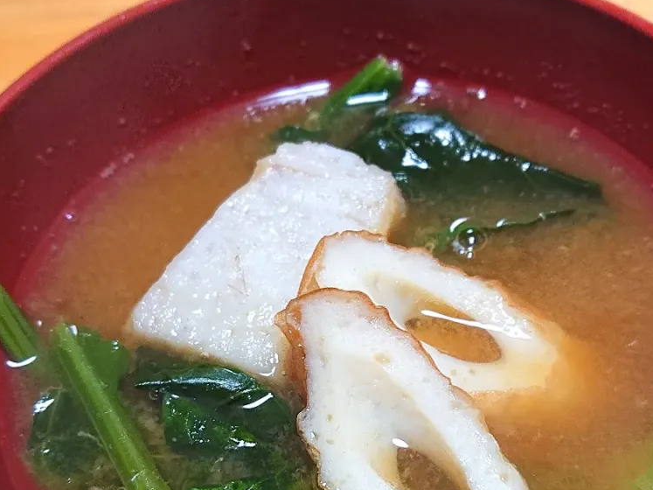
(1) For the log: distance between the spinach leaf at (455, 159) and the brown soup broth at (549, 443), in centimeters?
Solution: Just about 5.0 centimetres.
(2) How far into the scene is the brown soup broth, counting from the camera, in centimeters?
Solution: Maybe 14.8 centimetres.
